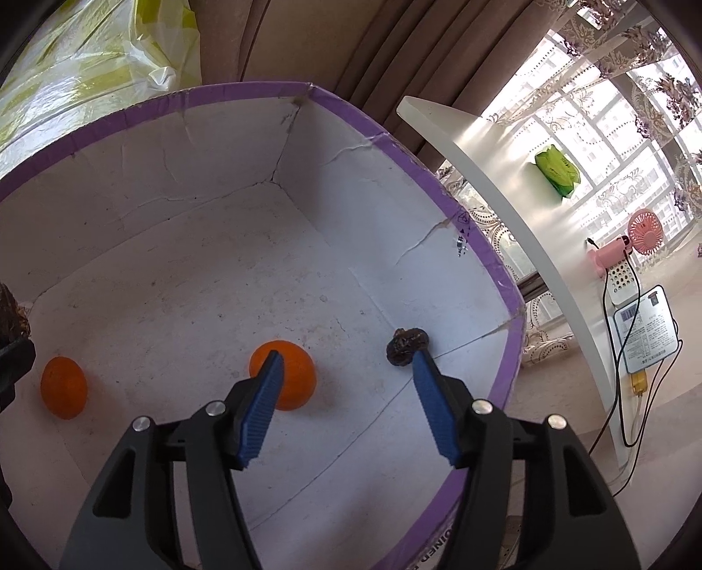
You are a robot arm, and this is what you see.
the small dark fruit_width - 0.03m
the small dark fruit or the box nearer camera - the box
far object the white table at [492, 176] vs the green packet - the green packet
